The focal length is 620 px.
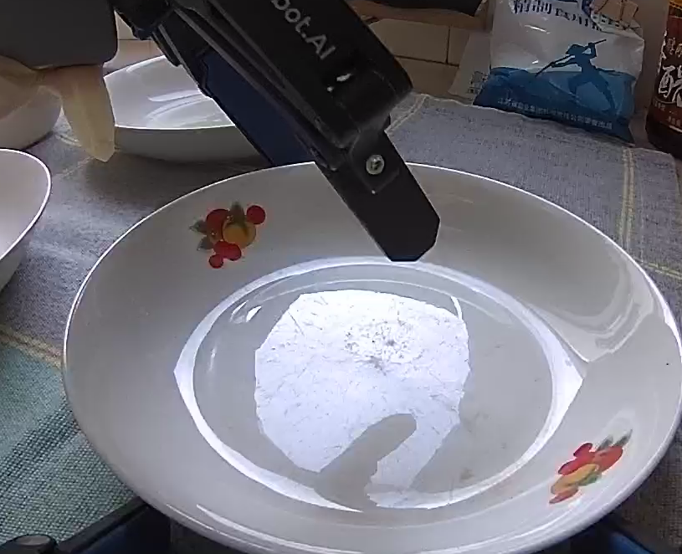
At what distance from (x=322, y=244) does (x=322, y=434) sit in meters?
0.08

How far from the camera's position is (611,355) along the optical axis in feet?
0.53

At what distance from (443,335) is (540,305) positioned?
34 millimetres

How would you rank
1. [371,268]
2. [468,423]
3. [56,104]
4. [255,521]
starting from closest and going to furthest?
[255,521]
[468,423]
[371,268]
[56,104]

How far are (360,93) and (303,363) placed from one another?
0.293 feet

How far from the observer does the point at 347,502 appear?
0.14 metres

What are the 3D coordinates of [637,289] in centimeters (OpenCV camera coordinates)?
(8.6, 0.2, 16.7)

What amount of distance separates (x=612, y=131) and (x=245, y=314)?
0.986 feet

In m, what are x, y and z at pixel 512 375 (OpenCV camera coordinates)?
(0.049, 0.027, 0.171)

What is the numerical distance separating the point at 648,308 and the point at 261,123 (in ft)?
0.50

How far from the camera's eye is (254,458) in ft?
0.49

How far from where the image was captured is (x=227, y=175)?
0.32m

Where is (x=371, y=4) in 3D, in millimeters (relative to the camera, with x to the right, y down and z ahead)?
(22, -214, 454)

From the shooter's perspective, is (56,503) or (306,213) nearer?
(56,503)

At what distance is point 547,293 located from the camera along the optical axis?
191 millimetres

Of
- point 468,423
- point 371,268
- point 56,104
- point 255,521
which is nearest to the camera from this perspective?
point 255,521

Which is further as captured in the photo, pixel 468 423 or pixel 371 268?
pixel 371 268

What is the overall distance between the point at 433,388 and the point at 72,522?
0.11 m

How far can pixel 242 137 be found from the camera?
298mm

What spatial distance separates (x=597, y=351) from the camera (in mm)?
168

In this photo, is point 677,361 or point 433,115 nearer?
point 677,361

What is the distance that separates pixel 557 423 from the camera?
154 millimetres

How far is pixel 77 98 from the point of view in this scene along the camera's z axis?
0.547 feet
